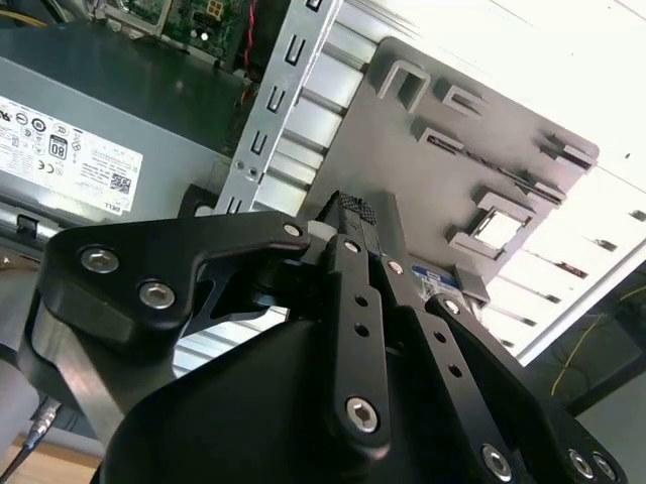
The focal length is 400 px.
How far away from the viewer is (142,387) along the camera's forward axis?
0.07 meters

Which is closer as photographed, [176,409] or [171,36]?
[176,409]

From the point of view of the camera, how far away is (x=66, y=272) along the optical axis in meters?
0.07

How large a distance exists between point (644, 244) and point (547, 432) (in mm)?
426

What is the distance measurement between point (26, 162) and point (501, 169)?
352mm

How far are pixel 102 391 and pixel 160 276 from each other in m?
0.02

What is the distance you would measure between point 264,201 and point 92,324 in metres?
0.33

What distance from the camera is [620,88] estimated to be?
32.8 cm

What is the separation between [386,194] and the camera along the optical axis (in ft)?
1.24

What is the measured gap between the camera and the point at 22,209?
221 millimetres

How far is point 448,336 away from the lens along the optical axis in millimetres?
100

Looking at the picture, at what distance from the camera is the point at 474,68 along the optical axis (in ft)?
1.06

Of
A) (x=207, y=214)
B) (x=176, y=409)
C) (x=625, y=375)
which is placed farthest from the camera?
(x=625, y=375)

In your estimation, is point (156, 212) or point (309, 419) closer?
point (309, 419)

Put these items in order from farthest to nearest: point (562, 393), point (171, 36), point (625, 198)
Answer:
point (562, 393) → point (625, 198) → point (171, 36)

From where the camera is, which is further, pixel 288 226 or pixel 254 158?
pixel 254 158

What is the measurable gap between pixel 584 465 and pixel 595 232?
395mm

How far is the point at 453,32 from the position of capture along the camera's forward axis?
312 millimetres

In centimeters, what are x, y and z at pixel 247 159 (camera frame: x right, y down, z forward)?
(-3.5, -3.8, 19.3)

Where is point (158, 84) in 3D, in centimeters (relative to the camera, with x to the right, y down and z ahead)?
(-9.9, -9.5, 24.3)

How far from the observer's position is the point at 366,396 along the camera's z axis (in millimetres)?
70

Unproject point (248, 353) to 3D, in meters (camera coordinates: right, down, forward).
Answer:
(-0.014, 0.022, 0.078)

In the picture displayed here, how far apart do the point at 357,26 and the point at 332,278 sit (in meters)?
0.28
